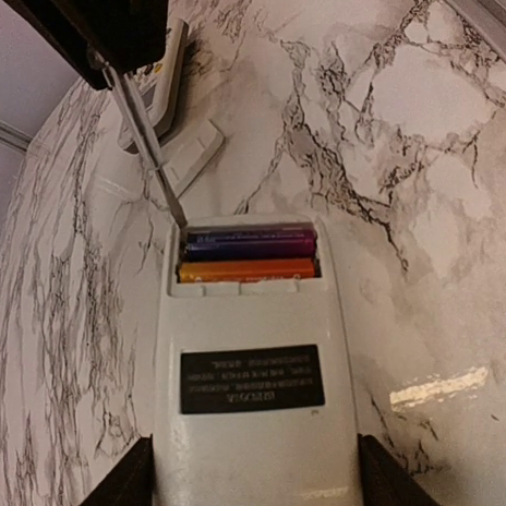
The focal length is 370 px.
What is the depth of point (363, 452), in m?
0.08
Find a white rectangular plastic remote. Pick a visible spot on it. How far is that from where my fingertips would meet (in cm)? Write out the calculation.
Where the fingertips would meet: pixel (258, 456), depth ≈ 9.3 cm
White rectangular plastic remote: pixel (253, 356), depth ≈ 9.6 cm
Forward = object depth − fingertip depth = 9.6 − 9.3 = 0.3 cm
Right of the fingertips ≈ -0.1 cm
Down from the fingertips ≈ -2.9 cm
Distance = √(forward² + right² + down²) = √(0.3² + (-0.1)² + (-2.9)²) = 2.9 cm
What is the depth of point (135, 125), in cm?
10.0
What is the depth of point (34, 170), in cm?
52.0
